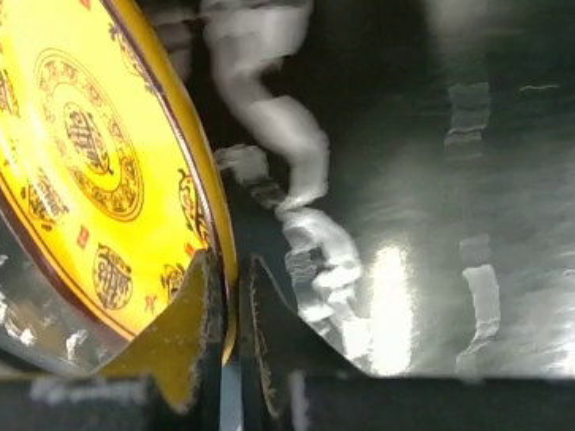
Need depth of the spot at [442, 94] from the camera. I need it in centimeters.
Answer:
14.8
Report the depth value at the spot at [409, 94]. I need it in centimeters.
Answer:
15.2
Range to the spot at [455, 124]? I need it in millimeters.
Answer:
151
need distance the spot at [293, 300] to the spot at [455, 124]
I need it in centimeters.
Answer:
9.3
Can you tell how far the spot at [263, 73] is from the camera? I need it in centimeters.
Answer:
17.0
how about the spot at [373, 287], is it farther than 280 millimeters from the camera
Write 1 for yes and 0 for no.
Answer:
0
